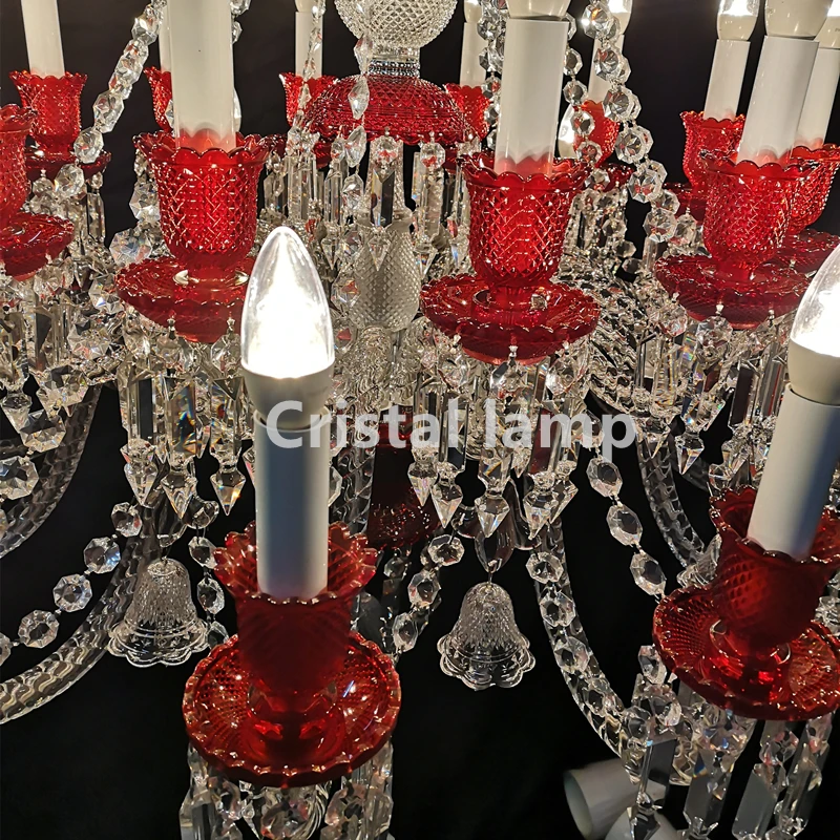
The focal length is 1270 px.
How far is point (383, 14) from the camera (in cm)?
80.0
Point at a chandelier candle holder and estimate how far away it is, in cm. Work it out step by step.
Location: (293, 676)
Opposite edges: (274, 785), (333, 525)
Apparent span = sqrt((333 - 274)^2 + (785 - 525)^2) = 267 px
Actual span ≈ 11.4 cm
Distance from the camera = focal length * actual span / apparent span = 1270 * 11.4 / 267 = 54.2 cm
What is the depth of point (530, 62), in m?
0.608
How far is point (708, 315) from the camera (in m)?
0.707
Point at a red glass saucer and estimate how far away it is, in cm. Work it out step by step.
Location: (265, 755)
Opposite edges: (187, 726), (399, 707)
Apparent span = sqrt((399 - 187)^2 + (726 - 707)^2) = 213 px
Actual span ≈ 9.2 cm
Distance from the camera = focal length * actual span / apparent span = 1270 * 9.2 / 213 = 54.9 cm
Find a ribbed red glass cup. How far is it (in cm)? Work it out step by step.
Location: (295, 643)
Opposite edges: (295, 758), (331, 527)
Apparent span = sqrt((331 - 295)^2 + (758 - 527)^2) = 234 px
Actual span ≈ 9.9 cm
Distance from the camera = focal length * actual span / apparent span = 1270 * 9.9 / 234 = 53.7 cm
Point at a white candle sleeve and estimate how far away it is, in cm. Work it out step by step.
Location: (292, 511)
Opposite edges: (292, 432), (292, 595)
Apparent span = 595 - 432 = 163 px
Actual span ≈ 6.6 cm
Distance from the camera = focal length * actual span / apparent span = 1270 * 6.6 / 163 = 51.4 cm
